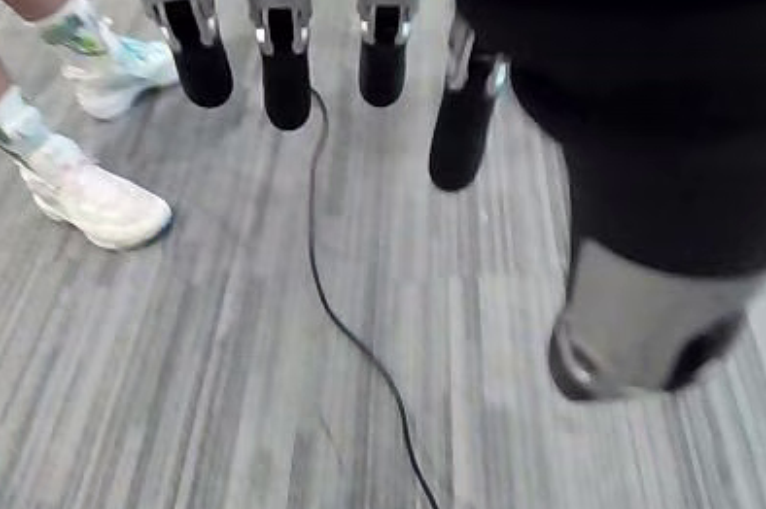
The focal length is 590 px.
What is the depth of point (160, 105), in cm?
103.8
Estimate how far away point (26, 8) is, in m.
0.937
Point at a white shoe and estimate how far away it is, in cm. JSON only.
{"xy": [117, 214], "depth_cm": 85.9}
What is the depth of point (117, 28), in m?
1.350
